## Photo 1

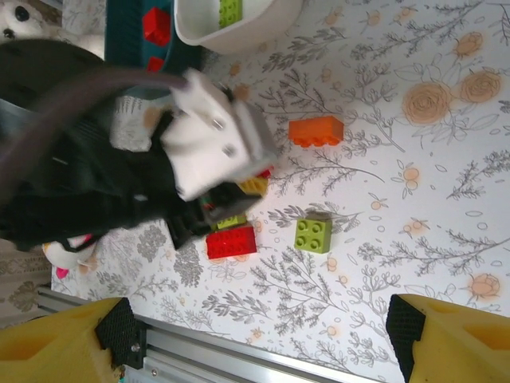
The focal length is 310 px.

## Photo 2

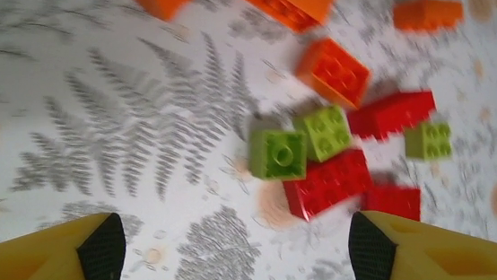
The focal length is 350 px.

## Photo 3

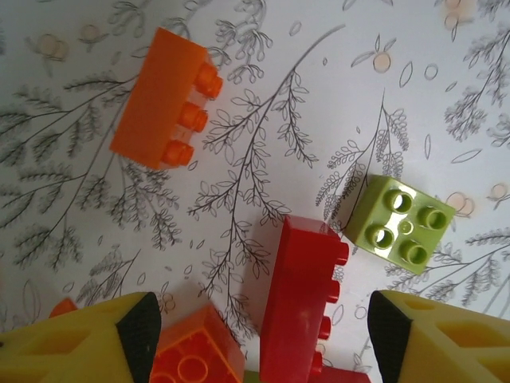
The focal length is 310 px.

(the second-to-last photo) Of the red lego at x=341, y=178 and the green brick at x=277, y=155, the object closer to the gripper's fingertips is the green brick.
